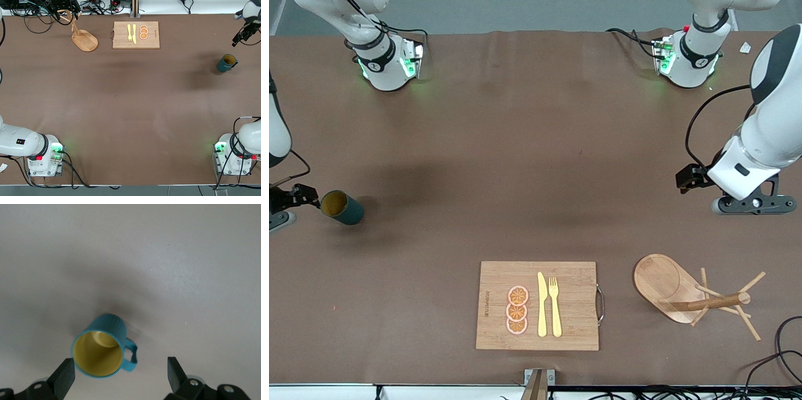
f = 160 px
Input: How far forward until the jaws are level with the cup near (102, 347)? Give it in centimeters.
Output: Roughly 15.6 centimetres.
Input: How much left-right adjustment before the fingers are lined up with the cup near (102, 347)? Give it in centimeters.
Output: 4.7 centimetres left.
